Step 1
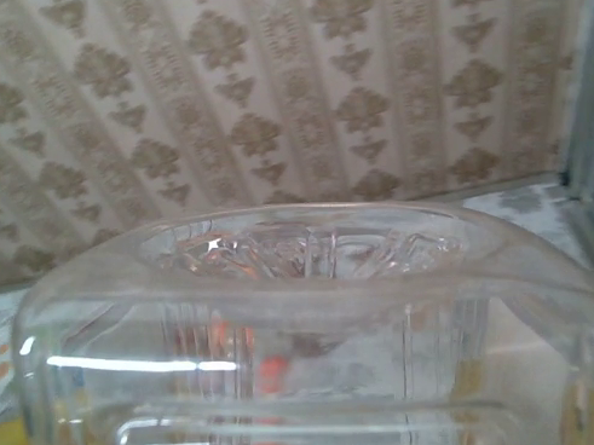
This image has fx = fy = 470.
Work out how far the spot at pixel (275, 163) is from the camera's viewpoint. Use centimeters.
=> 65.6 centimetres.
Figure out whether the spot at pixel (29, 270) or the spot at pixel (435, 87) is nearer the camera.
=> The spot at pixel (435, 87).
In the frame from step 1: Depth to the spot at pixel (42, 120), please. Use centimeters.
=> 59.4 centimetres.
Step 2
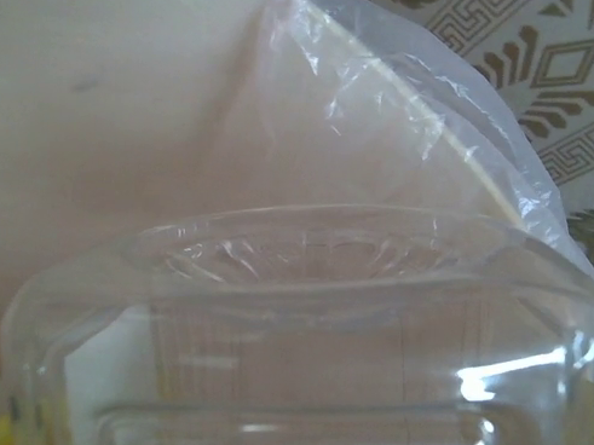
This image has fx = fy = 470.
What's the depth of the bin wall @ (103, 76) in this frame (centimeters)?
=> 10.7 centimetres.
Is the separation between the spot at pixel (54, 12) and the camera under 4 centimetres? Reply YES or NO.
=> NO.
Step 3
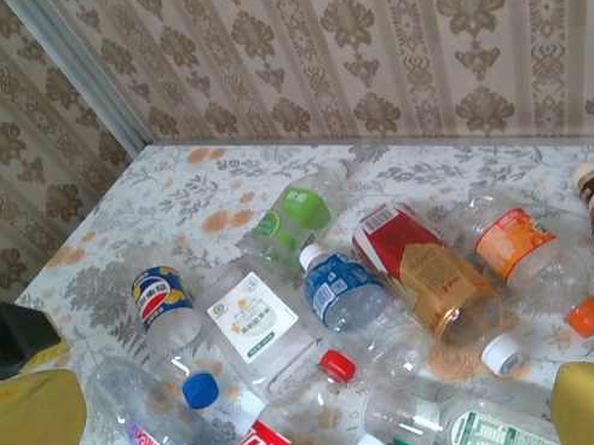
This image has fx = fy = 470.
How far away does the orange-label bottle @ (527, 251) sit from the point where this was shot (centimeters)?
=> 38.5 centimetres.
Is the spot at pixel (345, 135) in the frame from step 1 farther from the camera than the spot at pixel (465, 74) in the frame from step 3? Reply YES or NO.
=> YES.
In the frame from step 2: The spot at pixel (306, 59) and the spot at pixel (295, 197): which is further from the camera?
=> The spot at pixel (295, 197).
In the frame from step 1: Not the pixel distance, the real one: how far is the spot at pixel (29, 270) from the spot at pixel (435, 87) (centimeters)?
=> 70.4 centimetres.
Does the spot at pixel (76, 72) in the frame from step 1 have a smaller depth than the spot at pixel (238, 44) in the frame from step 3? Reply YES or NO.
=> YES.
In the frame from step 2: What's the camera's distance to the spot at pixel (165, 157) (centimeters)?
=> 12.5 centimetres.
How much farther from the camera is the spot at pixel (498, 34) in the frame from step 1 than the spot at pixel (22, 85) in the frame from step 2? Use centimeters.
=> 41.7 centimetres.
